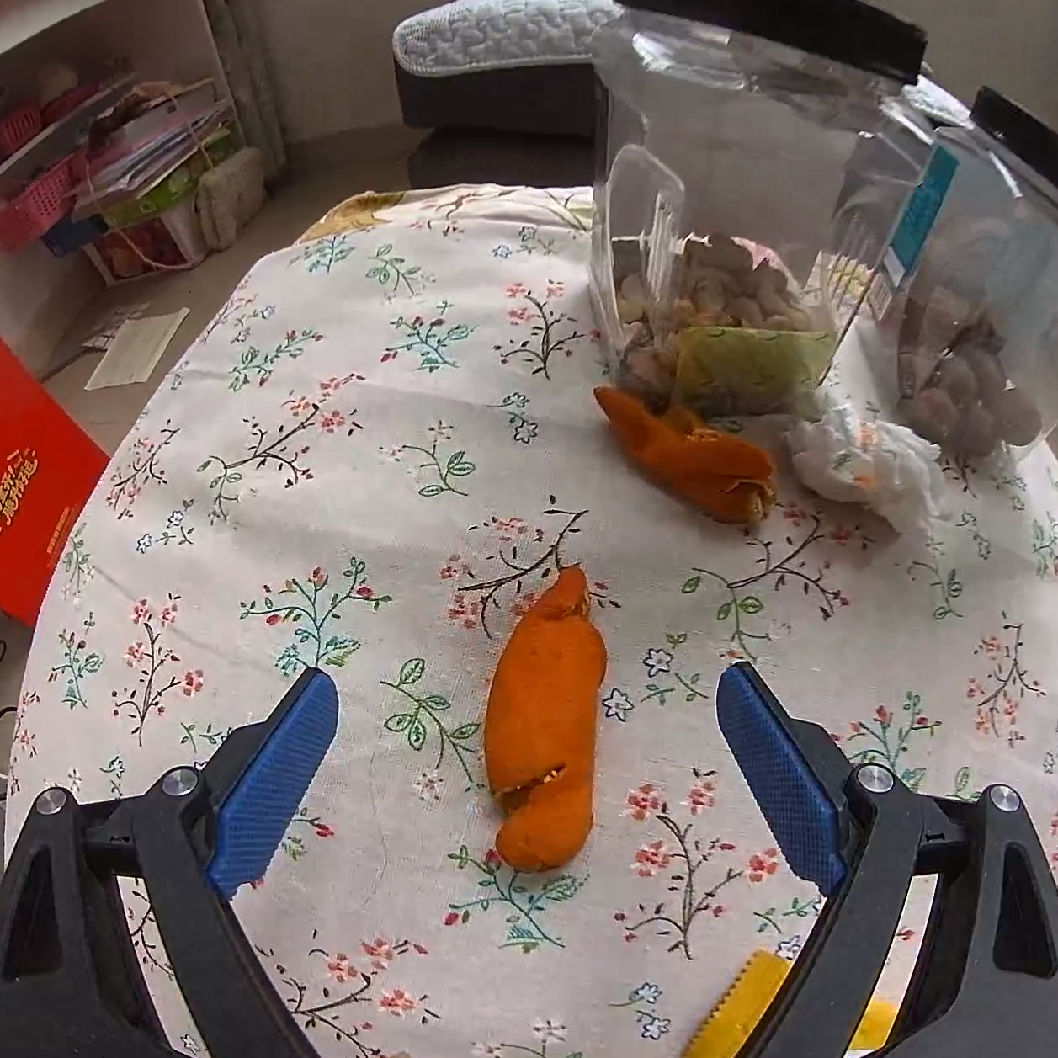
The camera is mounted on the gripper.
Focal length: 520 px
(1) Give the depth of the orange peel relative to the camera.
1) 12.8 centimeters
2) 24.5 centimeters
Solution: 1
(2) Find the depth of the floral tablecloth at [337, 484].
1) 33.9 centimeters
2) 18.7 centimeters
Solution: 2
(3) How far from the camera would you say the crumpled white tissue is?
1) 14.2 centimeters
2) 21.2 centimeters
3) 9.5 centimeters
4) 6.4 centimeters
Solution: 1
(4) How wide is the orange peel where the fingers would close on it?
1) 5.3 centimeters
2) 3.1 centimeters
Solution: 2
